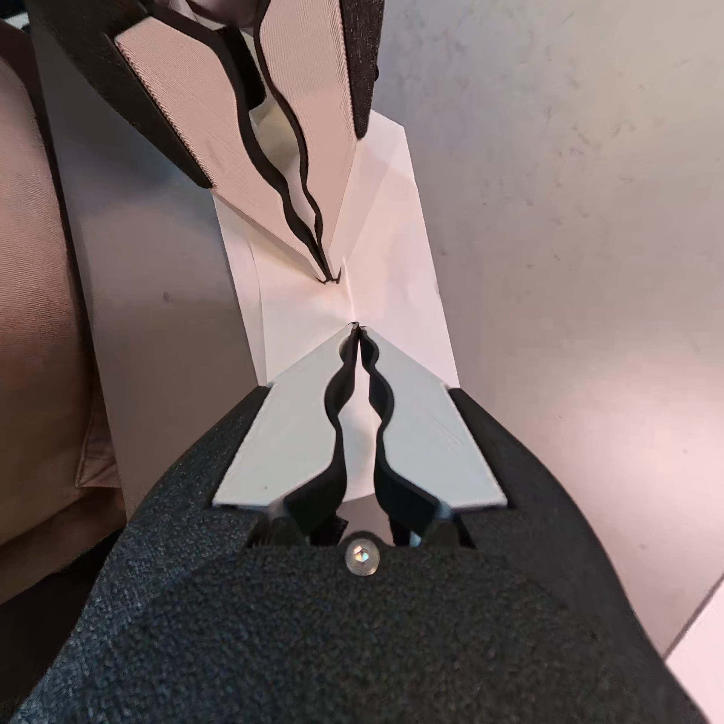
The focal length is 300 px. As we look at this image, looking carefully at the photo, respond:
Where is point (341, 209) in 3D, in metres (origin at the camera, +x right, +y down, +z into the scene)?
(-0.009, -0.064, 0.128)

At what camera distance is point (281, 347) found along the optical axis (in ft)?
0.556

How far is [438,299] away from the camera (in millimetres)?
163

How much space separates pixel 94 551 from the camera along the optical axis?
10.97 inches

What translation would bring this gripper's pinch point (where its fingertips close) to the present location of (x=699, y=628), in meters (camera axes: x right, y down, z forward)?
(0.178, 0.155, 0.007)

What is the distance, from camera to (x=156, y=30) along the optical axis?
8.3 cm

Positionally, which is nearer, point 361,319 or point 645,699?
point 645,699

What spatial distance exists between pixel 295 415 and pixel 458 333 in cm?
10.8

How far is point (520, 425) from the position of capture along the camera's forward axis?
163 mm

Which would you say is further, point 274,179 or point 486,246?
point 486,246

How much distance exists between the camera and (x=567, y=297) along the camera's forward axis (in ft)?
0.518

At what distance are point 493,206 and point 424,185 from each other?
1.47 inches

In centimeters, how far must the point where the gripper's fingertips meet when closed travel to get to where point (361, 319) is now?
1.6

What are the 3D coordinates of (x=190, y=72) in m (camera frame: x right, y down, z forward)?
(-0.051, -0.086, 0.090)

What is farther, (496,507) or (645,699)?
(496,507)

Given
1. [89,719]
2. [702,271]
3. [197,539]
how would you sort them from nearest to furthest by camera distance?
[89,719] < [197,539] < [702,271]

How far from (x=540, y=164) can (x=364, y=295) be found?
112 millimetres

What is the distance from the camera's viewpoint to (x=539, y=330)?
16.0 cm

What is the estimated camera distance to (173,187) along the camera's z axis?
0.169 m

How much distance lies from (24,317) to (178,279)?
0.073m

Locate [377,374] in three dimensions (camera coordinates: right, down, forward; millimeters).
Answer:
(5, 4, 103)

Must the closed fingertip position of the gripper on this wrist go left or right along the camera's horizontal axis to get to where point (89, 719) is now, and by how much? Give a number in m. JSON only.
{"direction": "left", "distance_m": 0.033}

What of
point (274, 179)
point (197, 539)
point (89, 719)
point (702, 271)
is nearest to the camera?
point (89, 719)

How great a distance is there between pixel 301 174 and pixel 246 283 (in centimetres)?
6.9

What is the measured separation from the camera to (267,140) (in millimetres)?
164

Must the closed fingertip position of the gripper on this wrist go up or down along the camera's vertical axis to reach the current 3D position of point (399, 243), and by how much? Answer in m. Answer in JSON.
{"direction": "up", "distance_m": 0.049}
